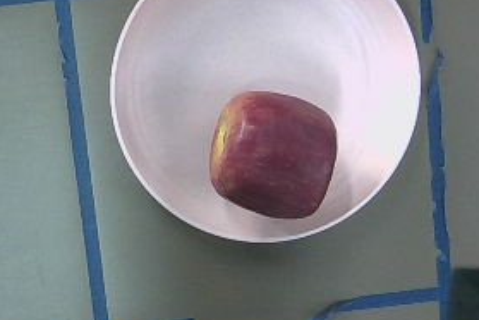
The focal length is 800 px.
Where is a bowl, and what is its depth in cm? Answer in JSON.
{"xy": [278, 12], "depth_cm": 51.8}
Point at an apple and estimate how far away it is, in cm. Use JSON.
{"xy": [275, 141], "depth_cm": 45.8}
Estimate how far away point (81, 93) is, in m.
0.53
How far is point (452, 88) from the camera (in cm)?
53.4
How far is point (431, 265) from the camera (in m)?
0.55
